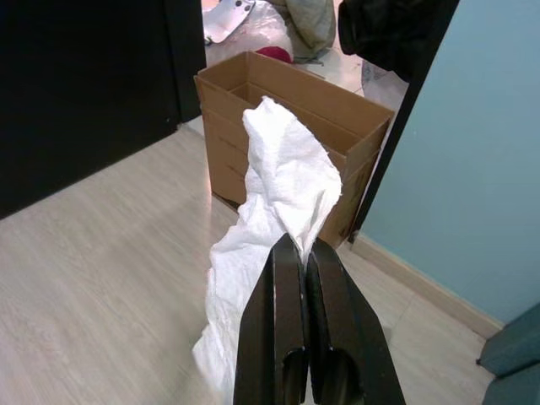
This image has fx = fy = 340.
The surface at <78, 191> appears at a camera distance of 1073 mm.
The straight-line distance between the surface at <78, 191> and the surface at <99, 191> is 64 mm.
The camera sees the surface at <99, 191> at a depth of 1079 mm.
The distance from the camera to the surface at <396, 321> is 857 mm.
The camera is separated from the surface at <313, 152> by 120 mm.
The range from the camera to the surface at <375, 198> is 835 mm.
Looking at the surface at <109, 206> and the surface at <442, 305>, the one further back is the surface at <109, 206>.
